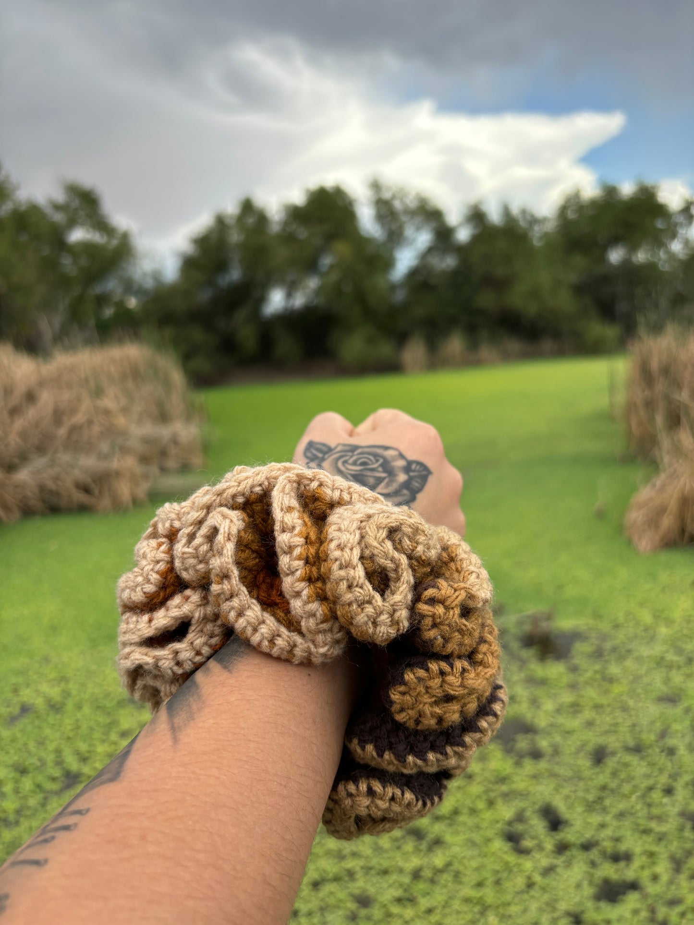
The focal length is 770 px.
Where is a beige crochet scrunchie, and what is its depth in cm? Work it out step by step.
Location: (312, 610)
Edge pixels: (156, 513), (495, 730)
Size in the image = √((495 - 156)² + (730 - 513)²) = 403 px
True size ≈ 15.0 cm
Distance = focal length × true size / size in the image = 770 × 15.0 / 403 = 28.7 cm
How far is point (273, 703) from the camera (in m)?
0.269
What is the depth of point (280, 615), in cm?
27.7
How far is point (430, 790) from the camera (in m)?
0.304
